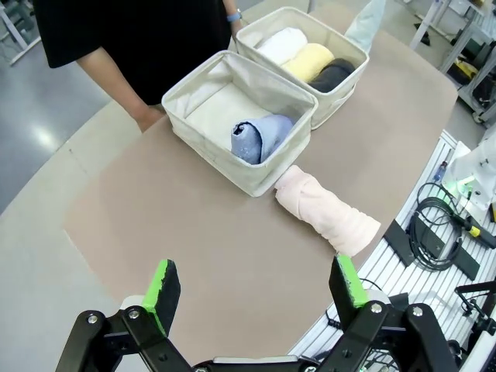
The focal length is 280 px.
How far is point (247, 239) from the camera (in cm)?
58.4
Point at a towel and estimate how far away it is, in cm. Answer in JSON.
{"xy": [349, 229], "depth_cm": 51.5}
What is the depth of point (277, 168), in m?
0.60
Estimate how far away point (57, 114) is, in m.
1.76
